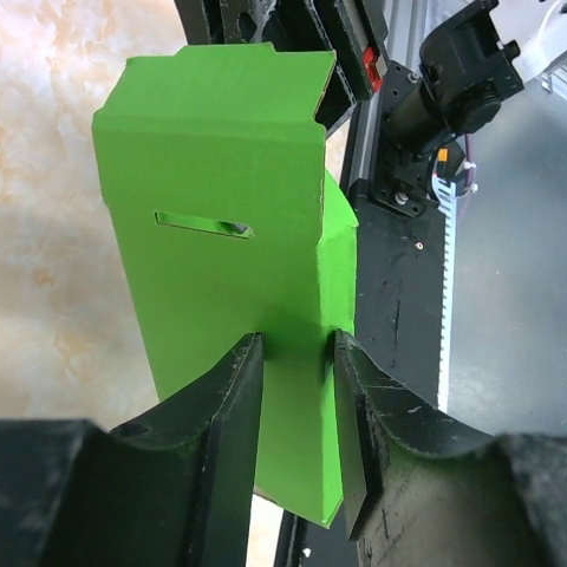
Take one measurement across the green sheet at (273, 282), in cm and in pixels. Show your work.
Physical span ≈ 8.1 cm
Edge pixels: (133, 302), (355, 272)
Span in the image = √((355 − 133)² + (302 − 272)²) = 224 px
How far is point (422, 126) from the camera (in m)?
0.460
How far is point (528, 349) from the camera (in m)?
0.510
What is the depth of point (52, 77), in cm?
35.2
